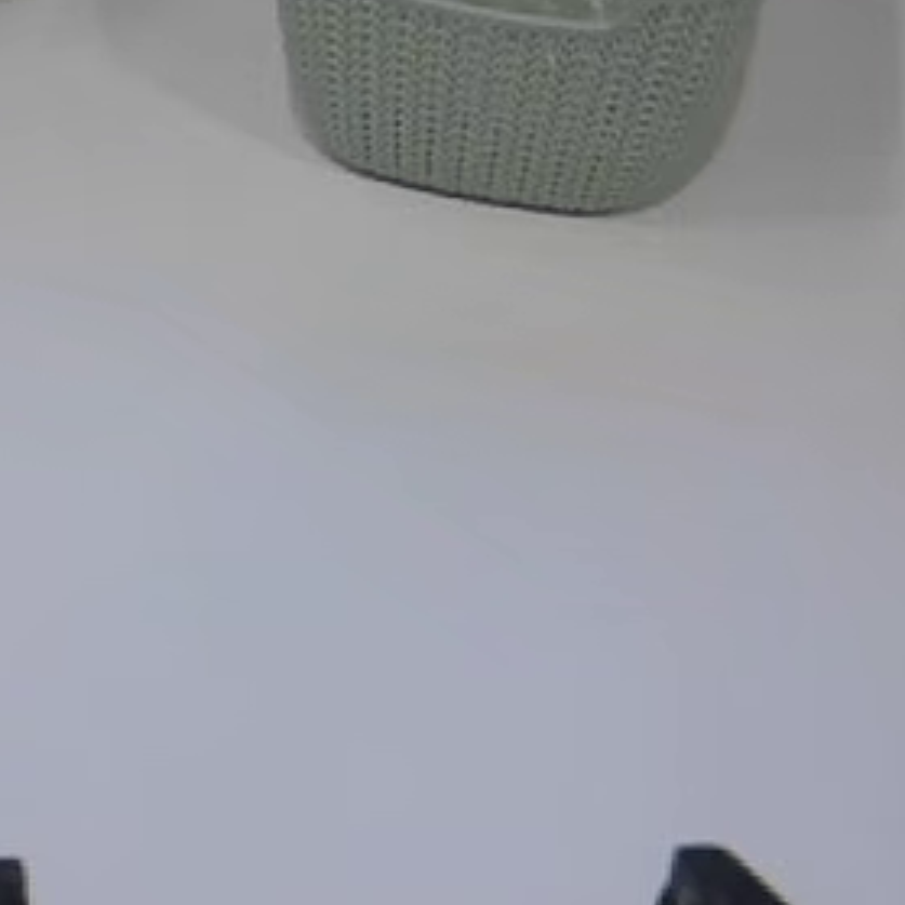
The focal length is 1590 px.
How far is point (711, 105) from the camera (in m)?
0.488
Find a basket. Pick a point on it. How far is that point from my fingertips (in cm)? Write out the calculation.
Where the fingertips would meet: at (339, 900), depth ≈ 12.1 cm
Basket: at (517, 24), depth ≈ 45.1 cm
Forward = object depth − fingertip depth = 45.1 − 12.1 = 33.0 cm
Right of the fingertips ≈ 4.7 cm
Down from the fingertips ≈ -17.9 cm
Total distance = √(forward² + right² + down²) = √(33.0² + 4.7² + (-17.9)²) = 37.8 cm
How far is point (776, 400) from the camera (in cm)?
46.2
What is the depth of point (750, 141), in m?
0.538
